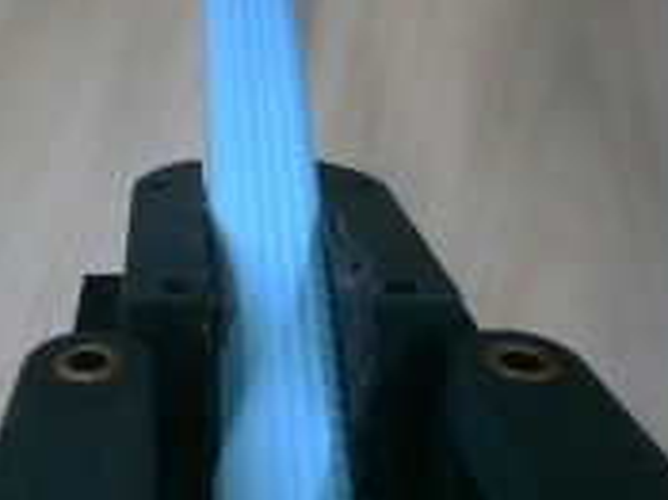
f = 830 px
Q1. From this vantage point, how far off is the light blue toothbrush near column 257, row 40 in mm?
A1. about 98 mm

Q2. Depth-wise, which is further back, pixel column 13, row 337 or pixel column 318, row 295?
A2. pixel column 13, row 337

Q3. So how much further back is pixel column 417, row 139 than pixel column 150, row 337, then in mm?
A3. about 93 mm

Q4. From the camera, how far is pixel column 257, row 185 in mm?
A4. about 89 mm

Q5. How far is pixel column 654, row 74 from me, looking through this camera in mm?
A5. about 179 mm

Q6. Does pixel column 101, row 185 lie beyond 270 mm of the camera? Yes or no?
A6. no

